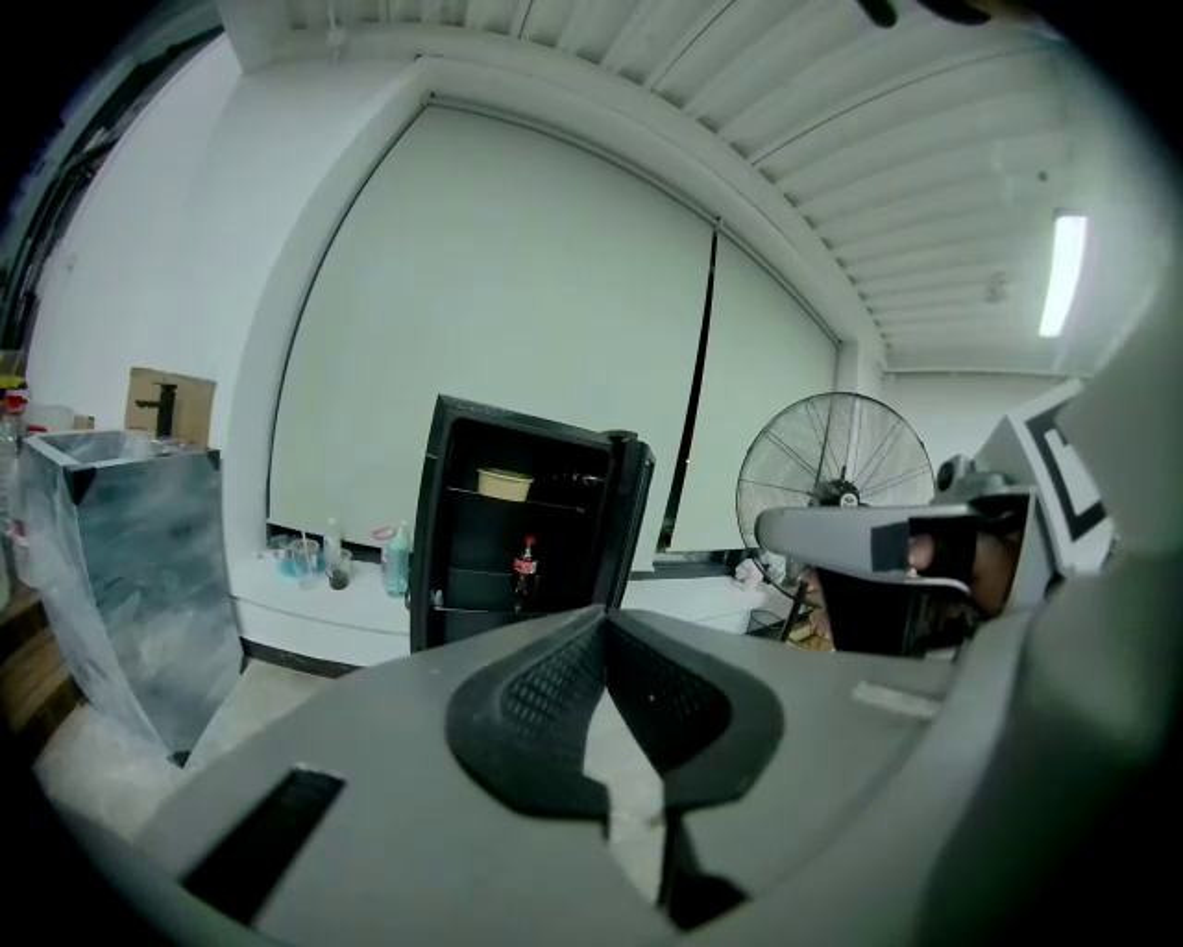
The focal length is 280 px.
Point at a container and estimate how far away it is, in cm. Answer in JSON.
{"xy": [503, 485], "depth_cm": 54.3}
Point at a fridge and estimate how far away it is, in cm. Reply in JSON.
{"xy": [581, 511], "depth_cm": 64.7}
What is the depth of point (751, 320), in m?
1.496
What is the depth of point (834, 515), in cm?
9.3
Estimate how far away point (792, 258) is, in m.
1.441
